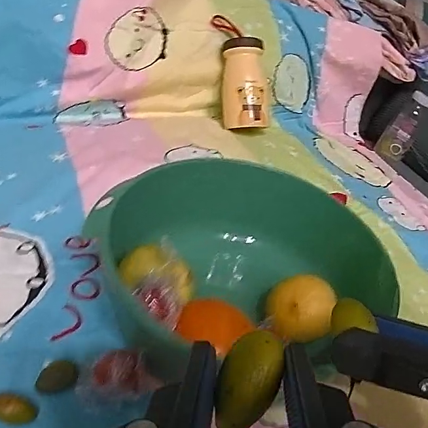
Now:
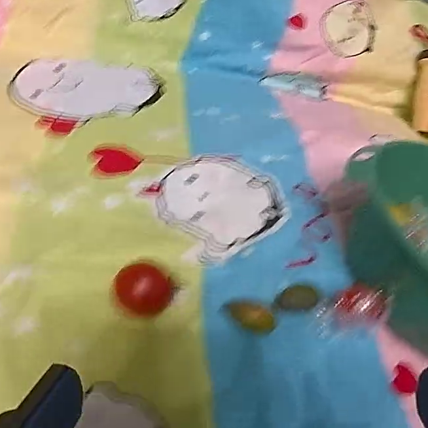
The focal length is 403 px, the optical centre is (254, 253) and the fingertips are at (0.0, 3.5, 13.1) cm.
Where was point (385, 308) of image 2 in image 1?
[138, 376]
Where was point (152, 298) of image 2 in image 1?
out of view
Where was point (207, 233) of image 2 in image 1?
out of view
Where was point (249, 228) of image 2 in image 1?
[13, 305]
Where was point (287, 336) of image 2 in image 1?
[50, 422]
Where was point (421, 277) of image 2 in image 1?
[154, 340]
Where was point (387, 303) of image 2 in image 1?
[138, 370]
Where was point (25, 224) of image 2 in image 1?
out of view
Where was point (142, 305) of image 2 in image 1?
out of view
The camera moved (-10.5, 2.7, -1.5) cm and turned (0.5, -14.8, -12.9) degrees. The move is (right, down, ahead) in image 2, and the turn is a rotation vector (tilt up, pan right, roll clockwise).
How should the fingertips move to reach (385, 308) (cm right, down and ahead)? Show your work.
Match in image 1: (138, 376)
Lens distortion: too large to triangulate
Estimated depth ≈ 24.6 cm
Right of the camera ≈ 8.4 cm
Down from the camera ≈ 3.5 cm
From the fingertips = (right, down, depth) - fingertips = (8.4, 3.5, 24.6) - (0.0, 3.5, 13.1) = (8.4, 0.0, 11.5) cm
Is that point where the fingertips would close? no
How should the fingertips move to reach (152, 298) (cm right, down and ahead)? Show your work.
Match in image 1: out of view, so can't triangulate
Estimated depth ≈ 21.1 cm
Right of the camera ≈ -5.5 cm
Down from the camera ≈ 2.4 cm
From the fingertips = (right, down, depth) - fingertips = (-5.5, 2.4, 21.1) - (0.0, 3.5, 13.1) = (-5.5, -1.1, 8.0) cm
Is that point where the fingertips would close? no
